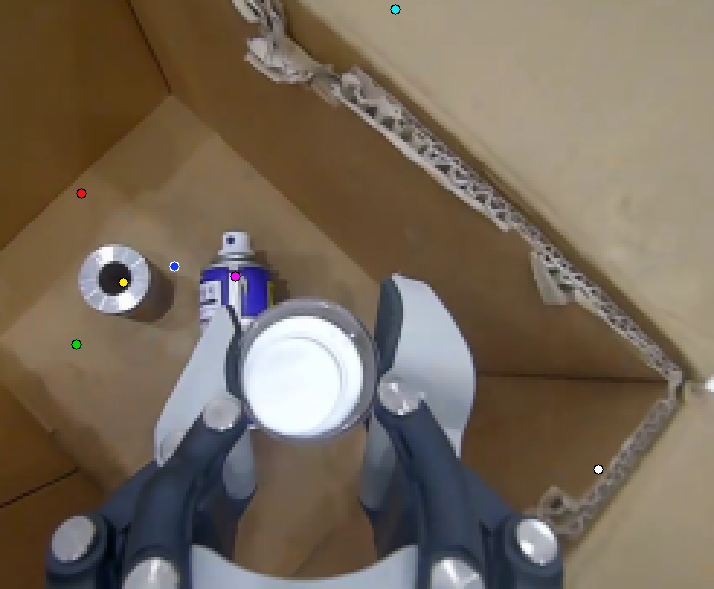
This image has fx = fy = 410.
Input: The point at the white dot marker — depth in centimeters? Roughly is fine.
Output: Roughly 13 cm.
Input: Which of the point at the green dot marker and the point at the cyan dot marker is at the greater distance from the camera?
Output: The point at the green dot marker.
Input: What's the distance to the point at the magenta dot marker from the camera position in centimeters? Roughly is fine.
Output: Roughly 23 cm.
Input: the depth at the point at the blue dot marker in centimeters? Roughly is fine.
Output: Roughly 27 cm.
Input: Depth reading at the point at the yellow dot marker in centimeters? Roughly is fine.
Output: Roughly 23 cm.
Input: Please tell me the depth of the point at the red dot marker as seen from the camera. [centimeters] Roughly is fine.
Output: Roughly 26 cm.
